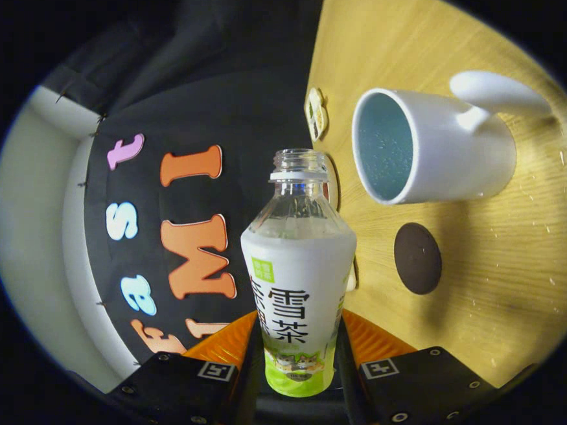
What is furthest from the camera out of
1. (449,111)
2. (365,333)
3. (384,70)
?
(384,70)

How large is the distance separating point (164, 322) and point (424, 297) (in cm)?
103.6

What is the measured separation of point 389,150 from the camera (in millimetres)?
111

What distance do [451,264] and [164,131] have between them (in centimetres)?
112.8

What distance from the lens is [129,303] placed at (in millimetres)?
783

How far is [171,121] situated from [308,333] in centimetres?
110.4

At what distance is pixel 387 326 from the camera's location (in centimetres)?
27.0

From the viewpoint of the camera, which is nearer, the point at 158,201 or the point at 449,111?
the point at 449,111

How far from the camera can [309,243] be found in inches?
3.31

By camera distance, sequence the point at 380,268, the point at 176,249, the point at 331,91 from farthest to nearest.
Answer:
the point at 176,249, the point at 331,91, the point at 380,268

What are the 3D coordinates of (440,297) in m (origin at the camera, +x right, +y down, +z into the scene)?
(0.156, 0.097, 0.154)

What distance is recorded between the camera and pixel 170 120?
844 millimetres

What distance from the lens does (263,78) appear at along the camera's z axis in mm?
825

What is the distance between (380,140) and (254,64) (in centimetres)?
114.1

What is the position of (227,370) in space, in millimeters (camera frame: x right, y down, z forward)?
(-26, 76, 62)

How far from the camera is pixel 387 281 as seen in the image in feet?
0.915

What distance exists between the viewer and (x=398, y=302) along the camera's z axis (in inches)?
9.48

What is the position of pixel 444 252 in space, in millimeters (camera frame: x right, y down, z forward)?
(150, 42, 154)

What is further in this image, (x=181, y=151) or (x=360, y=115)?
(x=181, y=151)

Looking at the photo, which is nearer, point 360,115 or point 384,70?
point 360,115

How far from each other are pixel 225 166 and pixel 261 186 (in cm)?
17.4

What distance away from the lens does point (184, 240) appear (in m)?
0.760

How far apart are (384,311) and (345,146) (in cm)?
37.7
